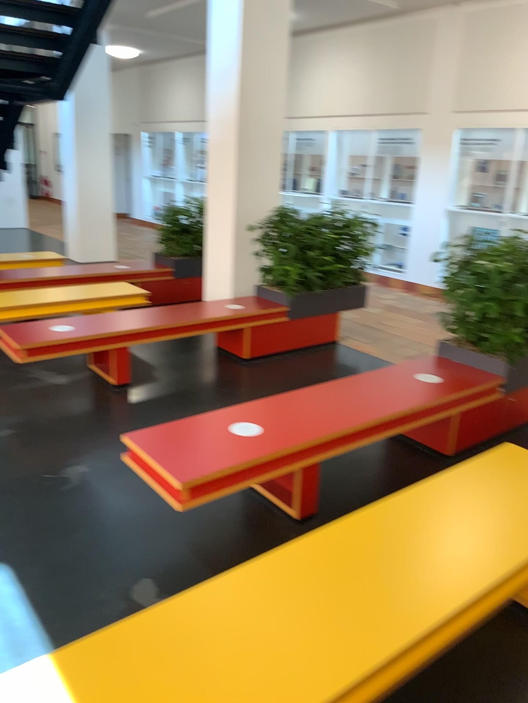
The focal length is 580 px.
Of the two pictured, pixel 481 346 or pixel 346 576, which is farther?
pixel 481 346

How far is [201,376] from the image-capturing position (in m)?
4.44

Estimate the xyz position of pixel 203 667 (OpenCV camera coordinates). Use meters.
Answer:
(-0.14, 0.78, 1.40)

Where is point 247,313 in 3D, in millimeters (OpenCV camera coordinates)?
(-127, -253, 4820)

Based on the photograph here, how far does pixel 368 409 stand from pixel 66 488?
1572 mm

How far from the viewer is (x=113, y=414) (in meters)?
3.83

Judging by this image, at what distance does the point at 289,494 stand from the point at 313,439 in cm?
37

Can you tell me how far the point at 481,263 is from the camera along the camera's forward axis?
11.1 feet

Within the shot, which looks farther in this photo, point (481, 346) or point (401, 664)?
point (481, 346)

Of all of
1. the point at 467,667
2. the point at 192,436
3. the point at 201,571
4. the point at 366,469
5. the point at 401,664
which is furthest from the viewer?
the point at 366,469

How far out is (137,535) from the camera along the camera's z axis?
2.59 m

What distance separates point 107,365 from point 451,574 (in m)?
3.08

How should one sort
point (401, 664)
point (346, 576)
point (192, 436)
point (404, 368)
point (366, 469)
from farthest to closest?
point (404, 368) > point (366, 469) > point (192, 436) > point (346, 576) > point (401, 664)

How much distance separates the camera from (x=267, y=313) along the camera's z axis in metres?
4.88

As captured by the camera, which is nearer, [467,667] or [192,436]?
[467,667]

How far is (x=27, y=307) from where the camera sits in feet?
15.7

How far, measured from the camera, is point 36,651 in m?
1.97

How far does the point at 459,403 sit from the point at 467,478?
989mm

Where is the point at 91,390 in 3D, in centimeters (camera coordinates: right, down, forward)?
(-124, 33, 420)

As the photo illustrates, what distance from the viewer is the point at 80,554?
2445 mm

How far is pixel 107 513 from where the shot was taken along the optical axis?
9.00 feet

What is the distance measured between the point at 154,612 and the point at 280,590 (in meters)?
0.36

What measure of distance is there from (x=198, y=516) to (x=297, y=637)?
1.30 metres
